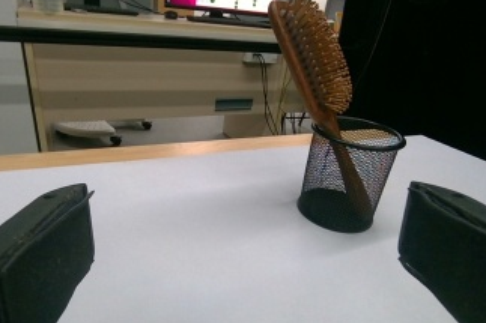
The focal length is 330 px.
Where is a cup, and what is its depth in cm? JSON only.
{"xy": [351, 159], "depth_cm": 30.1}
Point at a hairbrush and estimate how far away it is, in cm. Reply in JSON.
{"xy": [304, 33], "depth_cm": 29.5}
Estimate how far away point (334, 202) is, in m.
0.33
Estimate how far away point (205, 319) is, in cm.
22.7
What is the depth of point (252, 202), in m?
0.38
